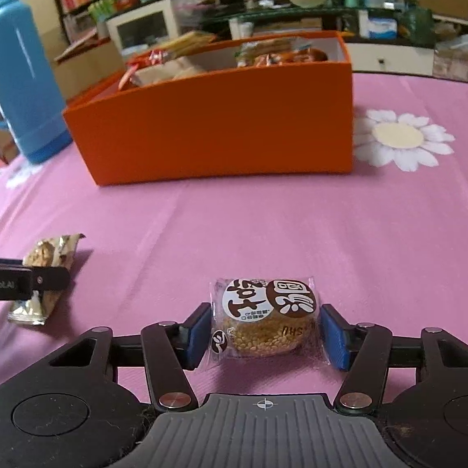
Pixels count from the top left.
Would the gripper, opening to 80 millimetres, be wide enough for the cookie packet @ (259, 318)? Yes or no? Yes
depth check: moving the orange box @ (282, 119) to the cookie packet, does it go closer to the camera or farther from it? Closer
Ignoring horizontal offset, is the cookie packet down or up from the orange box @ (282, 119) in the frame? Down
